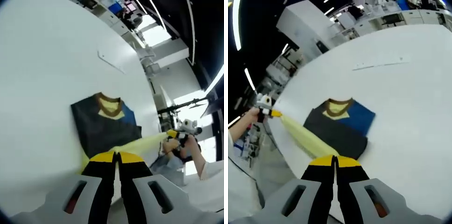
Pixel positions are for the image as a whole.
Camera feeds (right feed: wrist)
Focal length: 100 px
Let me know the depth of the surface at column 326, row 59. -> Around 934 mm.
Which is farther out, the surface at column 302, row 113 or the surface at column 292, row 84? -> The surface at column 292, row 84.
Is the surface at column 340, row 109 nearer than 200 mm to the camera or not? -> No.
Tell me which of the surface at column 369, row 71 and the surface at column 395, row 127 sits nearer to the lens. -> The surface at column 395, row 127.
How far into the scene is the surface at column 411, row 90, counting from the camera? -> Around 235 mm.
